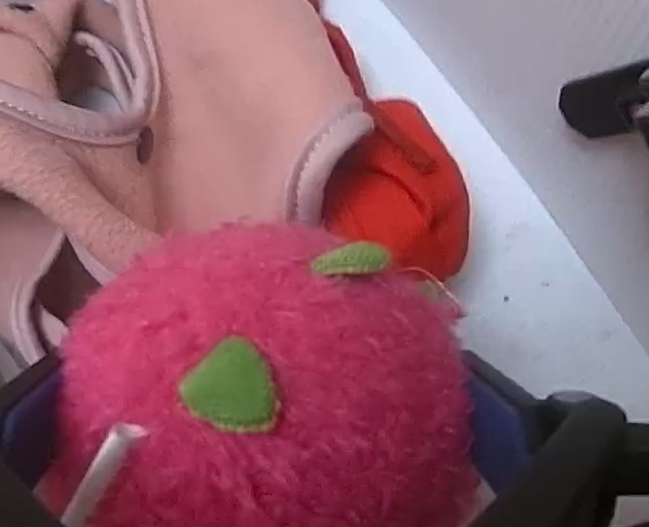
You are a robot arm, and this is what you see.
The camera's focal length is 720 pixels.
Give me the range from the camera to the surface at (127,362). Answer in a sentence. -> The depth is 11.3cm.
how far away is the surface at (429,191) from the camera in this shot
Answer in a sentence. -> The camera is 19.9cm from the surface at (429,191).
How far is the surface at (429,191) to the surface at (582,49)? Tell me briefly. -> Estimated: 6.4cm.
